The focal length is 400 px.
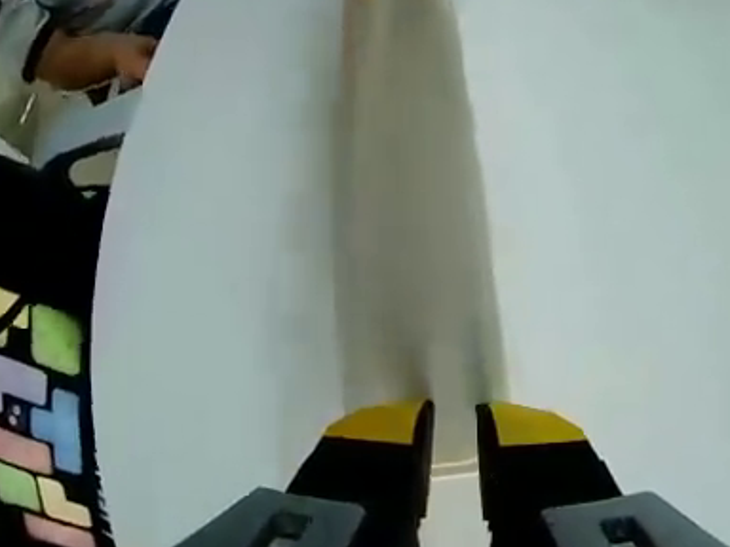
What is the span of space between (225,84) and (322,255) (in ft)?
0.39

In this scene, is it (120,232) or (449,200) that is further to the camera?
(120,232)

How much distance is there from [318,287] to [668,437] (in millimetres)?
166

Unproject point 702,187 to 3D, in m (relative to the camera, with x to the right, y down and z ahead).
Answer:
(0.167, -0.039, 0.144)

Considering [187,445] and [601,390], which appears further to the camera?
[187,445]

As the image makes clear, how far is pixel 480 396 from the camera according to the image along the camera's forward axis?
139mm

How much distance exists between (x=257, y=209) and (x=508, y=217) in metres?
0.11

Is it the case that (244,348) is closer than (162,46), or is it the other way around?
(244,348)

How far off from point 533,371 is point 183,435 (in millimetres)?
156

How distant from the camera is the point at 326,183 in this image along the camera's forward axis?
0.17 m

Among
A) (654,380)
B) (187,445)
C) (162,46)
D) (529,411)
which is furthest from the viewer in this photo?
(162,46)

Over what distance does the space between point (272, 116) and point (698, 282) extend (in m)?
0.22

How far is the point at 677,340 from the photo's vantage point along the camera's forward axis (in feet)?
0.44

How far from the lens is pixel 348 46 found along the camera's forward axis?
0.18m

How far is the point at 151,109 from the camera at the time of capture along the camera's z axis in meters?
0.21

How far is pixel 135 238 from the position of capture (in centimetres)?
18.7

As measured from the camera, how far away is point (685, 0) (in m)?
0.17

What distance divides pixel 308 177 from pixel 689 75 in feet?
0.74

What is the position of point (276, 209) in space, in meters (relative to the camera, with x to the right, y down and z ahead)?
(-0.040, -0.027, 0.177)

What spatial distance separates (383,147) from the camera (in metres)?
0.17

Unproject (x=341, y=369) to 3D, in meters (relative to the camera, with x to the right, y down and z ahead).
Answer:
(-0.010, 0.038, 0.158)

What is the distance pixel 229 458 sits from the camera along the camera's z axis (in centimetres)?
15.7

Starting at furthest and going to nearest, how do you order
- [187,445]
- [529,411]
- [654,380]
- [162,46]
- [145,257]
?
[162,46]
[145,257]
[187,445]
[654,380]
[529,411]
